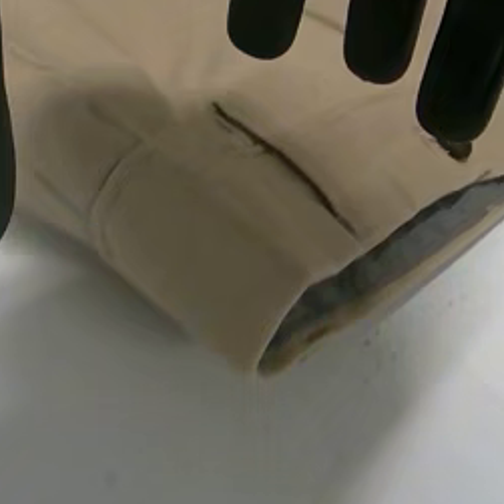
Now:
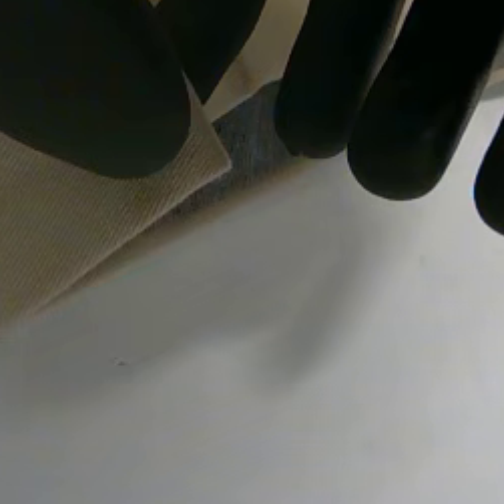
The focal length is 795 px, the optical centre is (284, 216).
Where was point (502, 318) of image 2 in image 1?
out of view
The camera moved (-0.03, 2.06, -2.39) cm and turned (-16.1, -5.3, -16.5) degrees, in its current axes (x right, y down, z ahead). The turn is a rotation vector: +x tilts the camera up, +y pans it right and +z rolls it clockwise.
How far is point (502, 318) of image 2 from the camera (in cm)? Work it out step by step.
Match in image 1: out of view, so can't triangulate
Estimated depth ≈ 21.3 cm
